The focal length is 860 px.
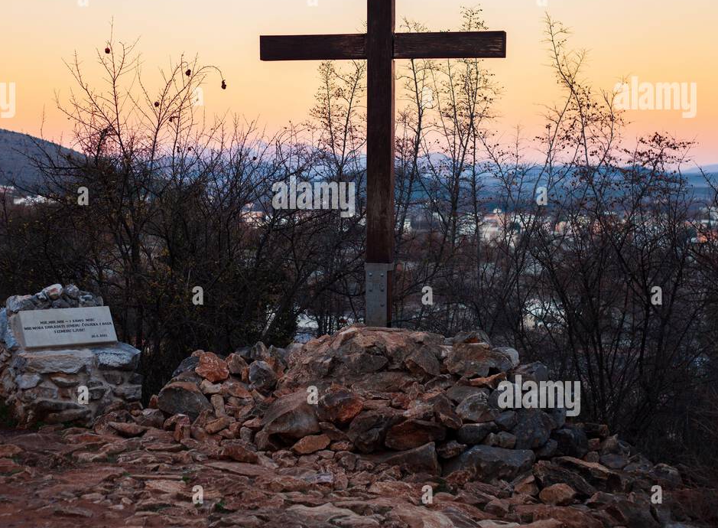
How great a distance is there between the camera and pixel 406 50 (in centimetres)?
846

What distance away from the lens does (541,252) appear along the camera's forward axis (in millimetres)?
12472

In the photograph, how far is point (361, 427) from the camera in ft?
22.4

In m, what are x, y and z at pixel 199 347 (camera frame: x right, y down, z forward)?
(-2.04, 1.06, 10.89)

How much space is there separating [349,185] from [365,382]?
545 cm

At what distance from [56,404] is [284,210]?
15.8ft

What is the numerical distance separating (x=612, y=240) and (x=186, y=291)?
553 centimetres

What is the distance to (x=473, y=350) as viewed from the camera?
766 cm

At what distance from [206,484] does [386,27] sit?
15.6ft

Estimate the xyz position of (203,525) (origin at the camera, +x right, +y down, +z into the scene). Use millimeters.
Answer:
(-952, 1599, 5261)

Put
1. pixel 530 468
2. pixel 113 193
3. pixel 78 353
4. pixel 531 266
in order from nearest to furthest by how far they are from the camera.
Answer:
1. pixel 530 468
2. pixel 78 353
3. pixel 113 193
4. pixel 531 266

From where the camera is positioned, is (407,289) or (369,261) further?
(407,289)

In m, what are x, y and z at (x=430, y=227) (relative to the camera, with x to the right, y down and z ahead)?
(1.18, -0.61, 14.27)

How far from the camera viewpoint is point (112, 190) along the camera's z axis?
1099 centimetres

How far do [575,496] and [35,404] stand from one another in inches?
188

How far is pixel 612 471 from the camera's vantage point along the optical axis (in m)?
6.86

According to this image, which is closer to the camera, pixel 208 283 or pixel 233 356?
pixel 233 356

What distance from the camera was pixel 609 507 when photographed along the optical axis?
6.02 m

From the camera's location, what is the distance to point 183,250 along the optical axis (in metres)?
11.2

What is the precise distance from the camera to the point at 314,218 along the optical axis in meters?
12.2

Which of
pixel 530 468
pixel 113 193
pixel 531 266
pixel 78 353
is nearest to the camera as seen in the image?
pixel 530 468

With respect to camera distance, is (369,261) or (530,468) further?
(369,261)

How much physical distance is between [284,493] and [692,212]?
313 inches
